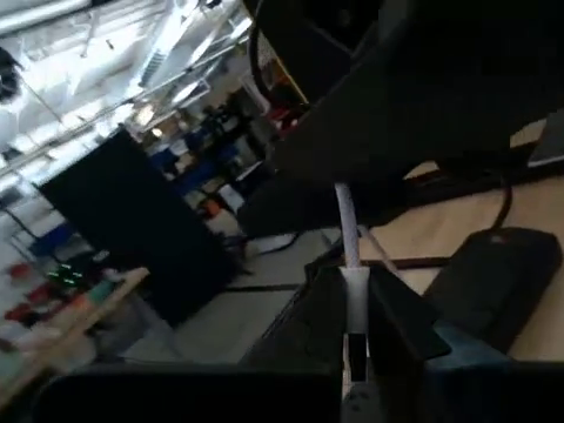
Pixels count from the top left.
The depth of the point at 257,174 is three hundred twenty-two centimetres.
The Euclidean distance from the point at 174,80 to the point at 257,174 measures two hundred twenty-nine centimetres.
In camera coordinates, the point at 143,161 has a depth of two hundred ninety-one centimetres.
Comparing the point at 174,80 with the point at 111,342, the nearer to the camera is the point at 111,342.
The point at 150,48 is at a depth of four hundred forty-eight centimetres.
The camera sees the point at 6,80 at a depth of three hundred forty-nine centimetres.
